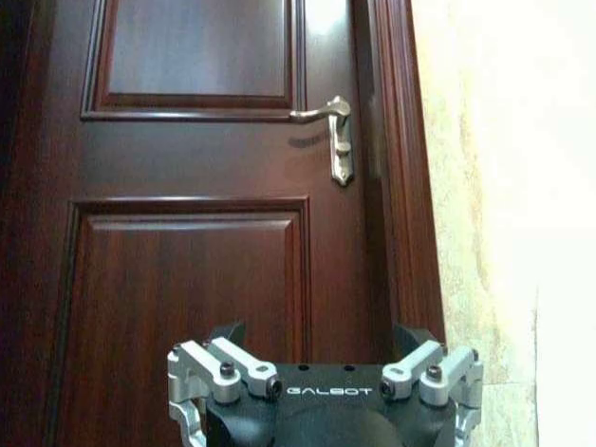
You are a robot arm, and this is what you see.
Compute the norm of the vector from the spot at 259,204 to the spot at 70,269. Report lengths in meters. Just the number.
0.335
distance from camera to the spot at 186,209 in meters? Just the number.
0.570
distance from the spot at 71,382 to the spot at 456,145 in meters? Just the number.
0.703
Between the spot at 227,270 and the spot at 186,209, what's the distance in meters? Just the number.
0.115
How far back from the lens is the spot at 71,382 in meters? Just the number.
0.505
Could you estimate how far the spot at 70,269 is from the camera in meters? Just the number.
0.538
